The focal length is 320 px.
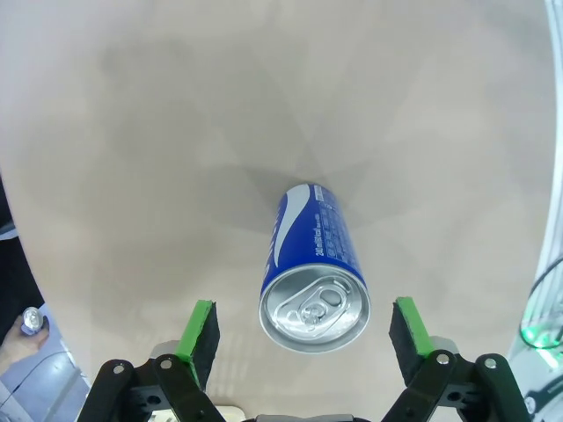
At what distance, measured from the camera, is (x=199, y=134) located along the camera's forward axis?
0.802 feet

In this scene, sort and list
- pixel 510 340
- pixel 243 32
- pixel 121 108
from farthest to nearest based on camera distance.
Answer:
1. pixel 510 340
2. pixel 121 108
3. pixel 243 32

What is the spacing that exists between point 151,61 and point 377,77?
180 mm

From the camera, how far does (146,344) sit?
33.0 centimetres

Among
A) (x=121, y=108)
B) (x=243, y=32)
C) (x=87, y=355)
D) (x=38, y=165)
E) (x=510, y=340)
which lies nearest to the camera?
(x=243, y=32)

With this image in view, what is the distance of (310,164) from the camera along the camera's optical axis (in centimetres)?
24.9

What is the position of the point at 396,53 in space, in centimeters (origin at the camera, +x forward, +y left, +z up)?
(21.3, -9.0, 12.6)

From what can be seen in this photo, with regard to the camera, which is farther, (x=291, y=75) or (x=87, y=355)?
(x=87, y=355)

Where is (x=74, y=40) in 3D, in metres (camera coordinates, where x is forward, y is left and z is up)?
(0.215, 0.187, 0.161)

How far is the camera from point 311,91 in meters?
0.228

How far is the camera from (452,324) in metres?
0.301

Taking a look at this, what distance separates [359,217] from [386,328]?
12.9 cm

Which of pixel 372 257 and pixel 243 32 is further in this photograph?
pixel 372 257

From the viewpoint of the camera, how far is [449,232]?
0.263 meters

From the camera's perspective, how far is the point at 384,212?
10.22 inches

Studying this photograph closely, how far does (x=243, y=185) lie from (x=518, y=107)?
0.845ft

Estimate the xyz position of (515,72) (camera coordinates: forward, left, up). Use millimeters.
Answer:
(206, -207, 127)

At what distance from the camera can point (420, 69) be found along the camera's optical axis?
0.708 feet

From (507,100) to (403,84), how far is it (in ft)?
0.338

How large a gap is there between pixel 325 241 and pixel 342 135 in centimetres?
11.7

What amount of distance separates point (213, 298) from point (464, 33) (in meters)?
0.330

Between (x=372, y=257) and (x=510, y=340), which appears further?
(x=510, y=340)

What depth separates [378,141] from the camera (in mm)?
239
